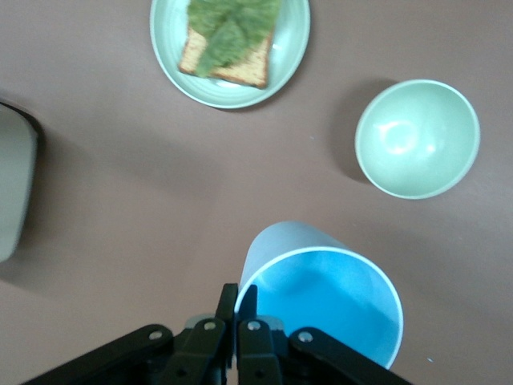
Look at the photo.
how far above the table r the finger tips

28.6cm

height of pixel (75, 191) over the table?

0.0cm

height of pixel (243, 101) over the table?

1.6cm

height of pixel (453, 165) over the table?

4.3cm

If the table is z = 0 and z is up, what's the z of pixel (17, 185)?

4.2cm

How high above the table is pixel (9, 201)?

5.0cm

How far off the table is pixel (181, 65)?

2.4cm

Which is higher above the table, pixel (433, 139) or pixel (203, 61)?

pixel (203, 61)

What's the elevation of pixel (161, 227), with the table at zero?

0.0cm

